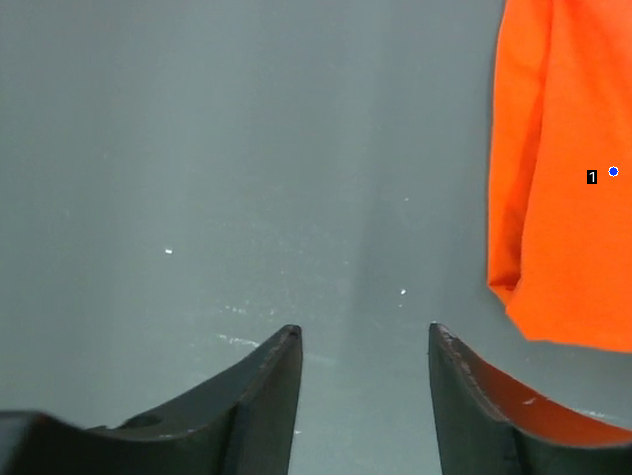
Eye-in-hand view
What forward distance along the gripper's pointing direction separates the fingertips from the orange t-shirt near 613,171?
Around 2.9 inches to go.
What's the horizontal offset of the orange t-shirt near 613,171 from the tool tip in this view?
My estimate is 4.1 inches to the right.
